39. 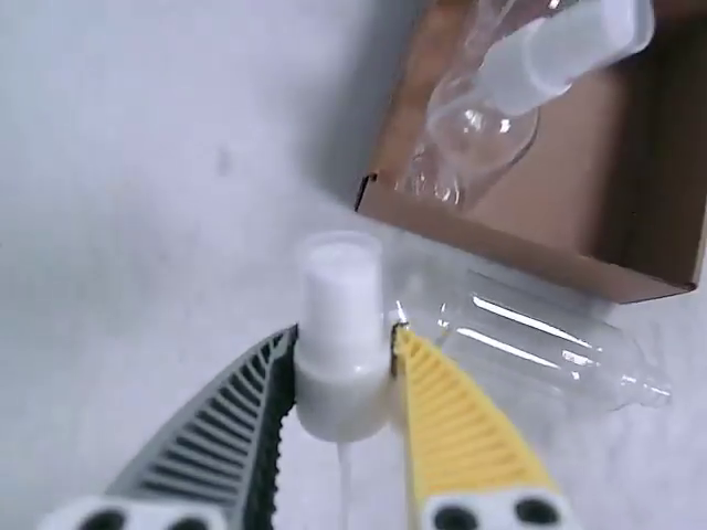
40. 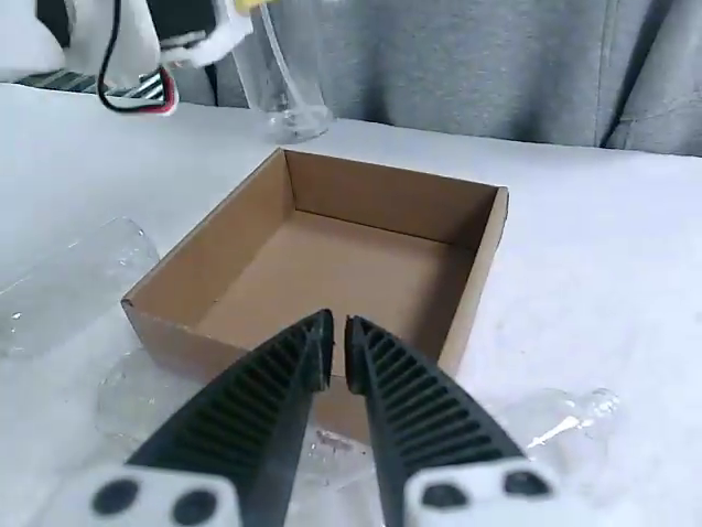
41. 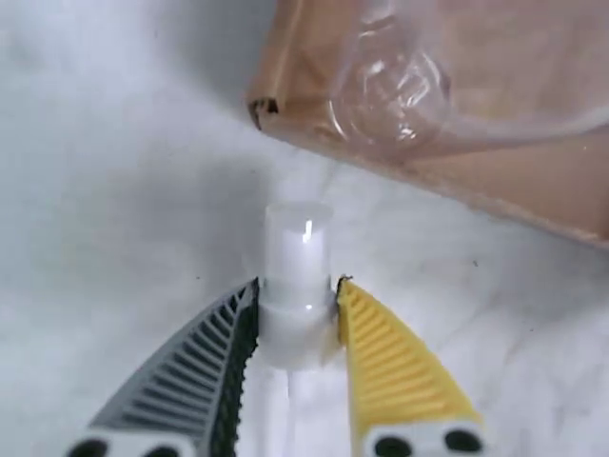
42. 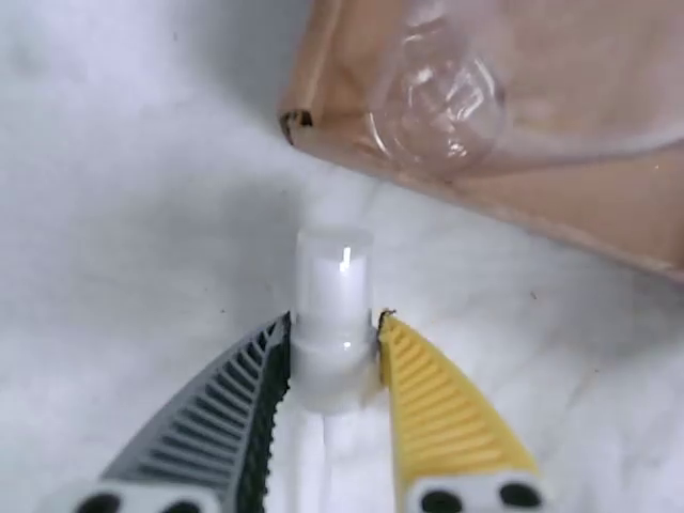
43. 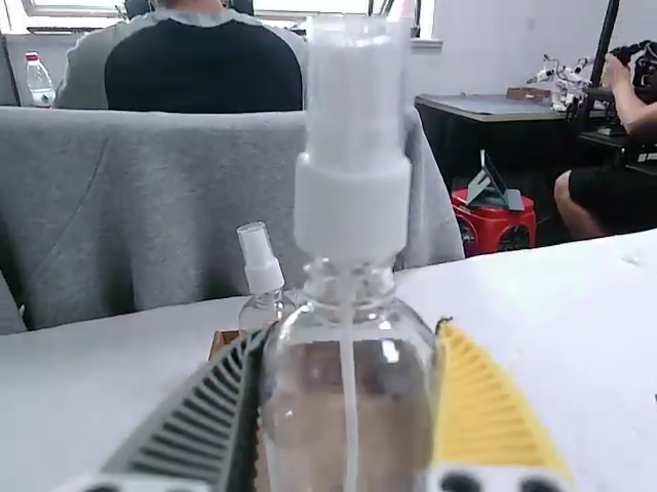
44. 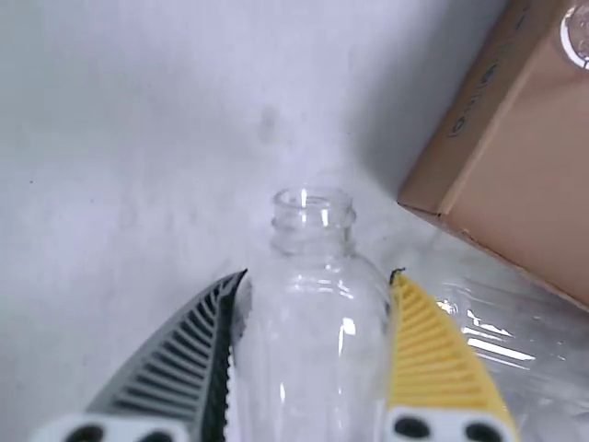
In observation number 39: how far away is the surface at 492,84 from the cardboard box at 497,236 It comes to 8.4 cm.
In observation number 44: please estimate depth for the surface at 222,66 It's about 20.0 cm away.
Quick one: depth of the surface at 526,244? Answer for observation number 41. Approximately 15.4 cm.
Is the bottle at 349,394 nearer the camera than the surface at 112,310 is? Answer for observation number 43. Yes
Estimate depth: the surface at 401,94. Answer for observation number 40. Depth: 42.2 cm.
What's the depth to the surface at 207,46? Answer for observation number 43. Maybe 68.8 cm.
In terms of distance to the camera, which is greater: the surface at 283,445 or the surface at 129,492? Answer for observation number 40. The surface at 283,445, I'd say.
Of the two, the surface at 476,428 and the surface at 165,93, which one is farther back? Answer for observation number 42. The surface at 165,93 is farther.
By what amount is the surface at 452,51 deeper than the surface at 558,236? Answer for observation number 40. 5.6 cm, approximately.
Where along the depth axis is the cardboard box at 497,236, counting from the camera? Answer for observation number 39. It's about 23.1 cm away.
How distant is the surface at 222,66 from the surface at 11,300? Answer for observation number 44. I'd say 15.2 cm.
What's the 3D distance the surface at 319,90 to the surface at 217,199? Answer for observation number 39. It's about 8.4 cm.
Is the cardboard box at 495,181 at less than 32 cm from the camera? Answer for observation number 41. Yes
